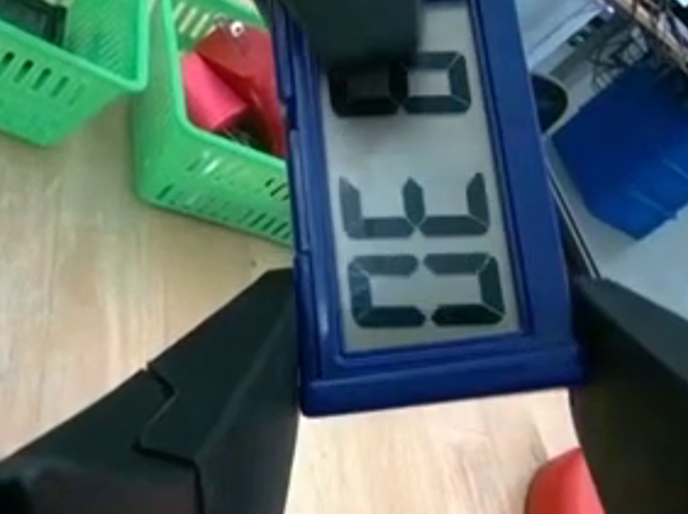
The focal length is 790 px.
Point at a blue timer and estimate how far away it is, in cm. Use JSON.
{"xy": [433, 293], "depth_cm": 9.6}
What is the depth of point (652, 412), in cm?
7.7
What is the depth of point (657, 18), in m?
2.70
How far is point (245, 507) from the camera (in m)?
0.07
